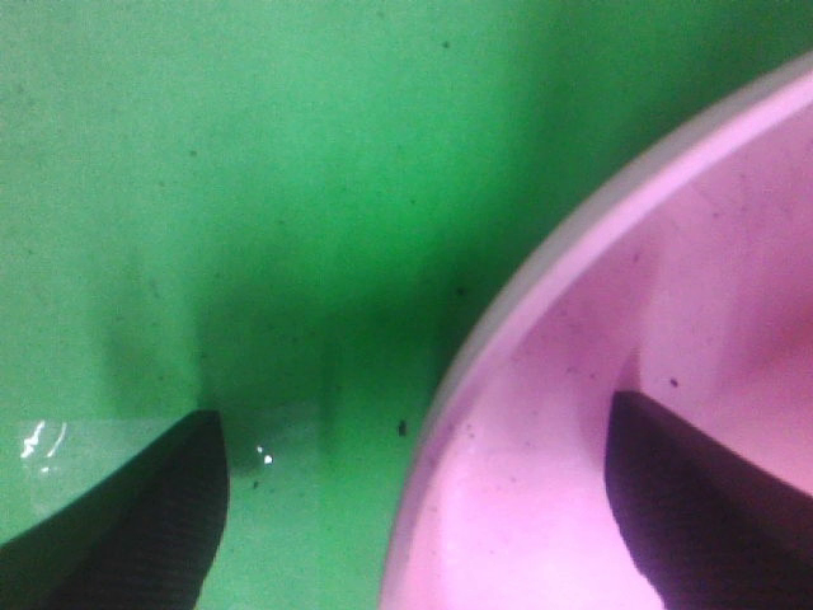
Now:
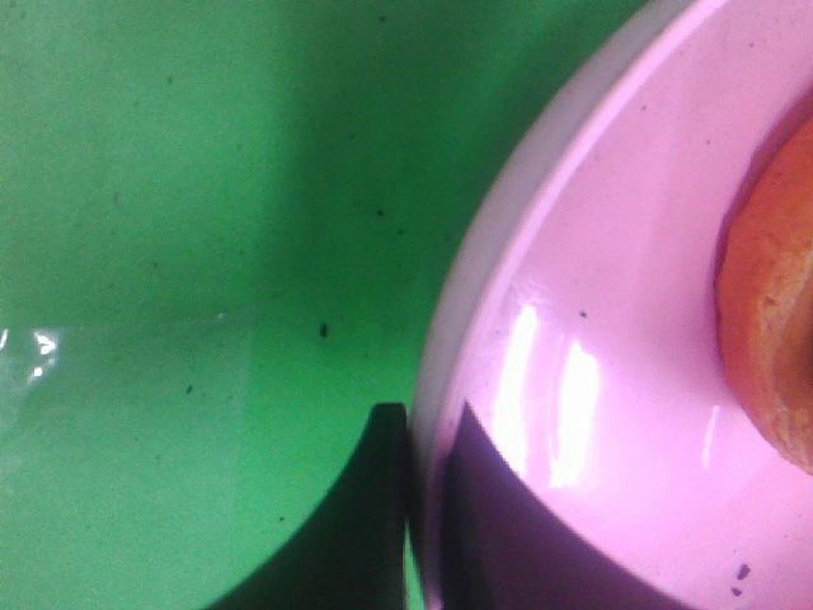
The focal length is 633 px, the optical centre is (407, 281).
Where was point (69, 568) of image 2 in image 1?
out of view
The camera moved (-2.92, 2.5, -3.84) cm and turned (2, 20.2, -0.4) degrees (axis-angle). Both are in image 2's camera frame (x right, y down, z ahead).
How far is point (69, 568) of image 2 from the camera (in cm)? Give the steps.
Same point in image 1: out of view, so can't triangulate
Depth by eye: about 15.2 cm
